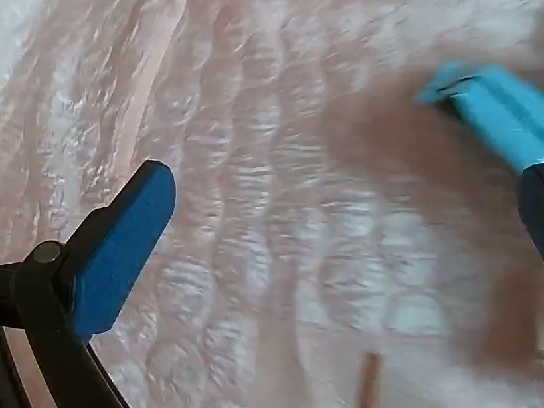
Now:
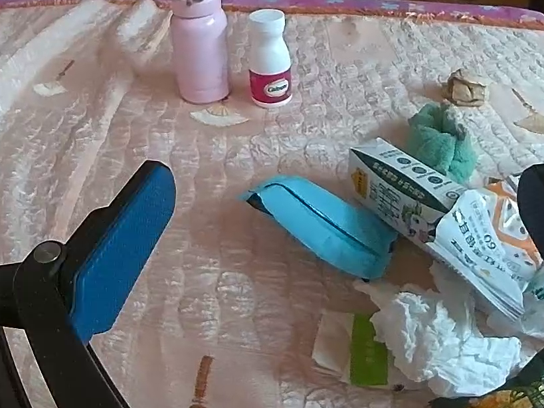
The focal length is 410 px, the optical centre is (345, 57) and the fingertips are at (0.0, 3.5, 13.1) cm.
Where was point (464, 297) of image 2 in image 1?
out of view
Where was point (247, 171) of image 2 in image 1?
[394, 54]
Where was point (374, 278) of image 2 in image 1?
out of view
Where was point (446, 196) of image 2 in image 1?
out of view
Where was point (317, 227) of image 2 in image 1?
[532, 143]
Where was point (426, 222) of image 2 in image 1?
out of view
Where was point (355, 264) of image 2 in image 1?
out of view
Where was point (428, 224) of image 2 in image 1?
out of view
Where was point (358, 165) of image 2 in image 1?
out of view
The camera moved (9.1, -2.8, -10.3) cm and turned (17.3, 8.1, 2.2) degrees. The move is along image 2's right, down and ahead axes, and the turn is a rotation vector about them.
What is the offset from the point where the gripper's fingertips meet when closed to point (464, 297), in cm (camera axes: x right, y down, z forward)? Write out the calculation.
In image 1: out of view, so can't triangulate
Depth by eye ~ 22.9 cm
Right of the camera ~ 7.8 cm
Down from the camera ~ 15.9 cm
From the fingertips = (right, down, depth) - fingertips = (7.8, 15.9, 22.9) - (0.0, 3.5, 13.1) = (7.8, 12.4, 9.8) cm
Between the fingers? no
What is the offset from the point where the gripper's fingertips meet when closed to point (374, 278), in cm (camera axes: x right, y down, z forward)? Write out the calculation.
In image 1: out of view, so can't triangulate
Depth by eye ~ 24.8 cm
Right of the camera ~ 2.0 cm
Down from the camera ~ 14.9 cm
From the fingertips = (right, down, depth) - fingertips = (2.0, 14.9, 24.8) - (0.0, 3.5, 13.1) = (2.0, 11.4, 11.7) cm
Between the fingers? no
